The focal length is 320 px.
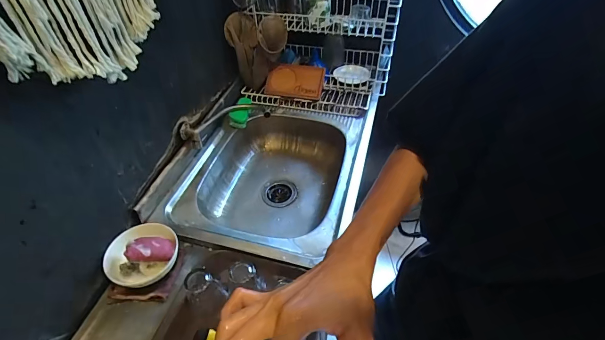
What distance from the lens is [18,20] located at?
1.375 ft

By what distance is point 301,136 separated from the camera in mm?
1135

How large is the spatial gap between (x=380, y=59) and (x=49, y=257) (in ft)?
3.313

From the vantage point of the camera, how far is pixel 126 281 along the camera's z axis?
677 mm

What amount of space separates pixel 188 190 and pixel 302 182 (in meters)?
0.369

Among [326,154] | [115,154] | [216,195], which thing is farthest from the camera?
[326,154]

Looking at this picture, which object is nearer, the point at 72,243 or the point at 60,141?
the point at 60,141

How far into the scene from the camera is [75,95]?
54.9 cm

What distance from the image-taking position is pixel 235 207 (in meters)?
1.001

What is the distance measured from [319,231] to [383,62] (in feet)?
2.052

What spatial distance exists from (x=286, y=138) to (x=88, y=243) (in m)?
0.668

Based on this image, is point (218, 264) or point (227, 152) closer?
point (218, 264)

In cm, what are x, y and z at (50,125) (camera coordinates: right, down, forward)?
(-41.1, -7.2, 53.1)

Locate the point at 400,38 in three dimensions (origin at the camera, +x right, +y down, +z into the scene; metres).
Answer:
(0.315, -0.422, 1.041)

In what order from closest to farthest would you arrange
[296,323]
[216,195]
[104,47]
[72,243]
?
[296,323], [104,47], [72,243], [216,195]

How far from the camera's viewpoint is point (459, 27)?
3.642 ft

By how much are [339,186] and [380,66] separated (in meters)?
0.464

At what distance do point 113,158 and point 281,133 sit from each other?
0.565 metres

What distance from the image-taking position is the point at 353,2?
1.127m

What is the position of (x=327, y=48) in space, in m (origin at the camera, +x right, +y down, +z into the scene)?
(0.103, -0.498, 1.333)

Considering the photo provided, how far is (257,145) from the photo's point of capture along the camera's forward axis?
3.736 ft

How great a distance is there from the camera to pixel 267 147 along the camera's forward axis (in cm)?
114.8

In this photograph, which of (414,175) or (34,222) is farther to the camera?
(34,222)
